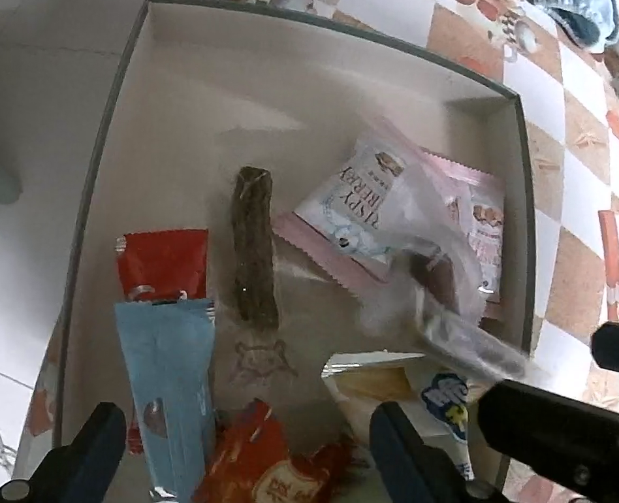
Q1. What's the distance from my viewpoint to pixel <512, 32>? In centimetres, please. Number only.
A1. 26.1

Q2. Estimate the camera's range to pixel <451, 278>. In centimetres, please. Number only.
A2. 15.9

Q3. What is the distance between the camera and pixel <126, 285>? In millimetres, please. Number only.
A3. 153

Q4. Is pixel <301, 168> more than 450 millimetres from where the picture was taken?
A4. No.

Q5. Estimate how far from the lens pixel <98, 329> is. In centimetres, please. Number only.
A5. 14.9

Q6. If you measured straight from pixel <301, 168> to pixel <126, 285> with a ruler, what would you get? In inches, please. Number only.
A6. 3.7

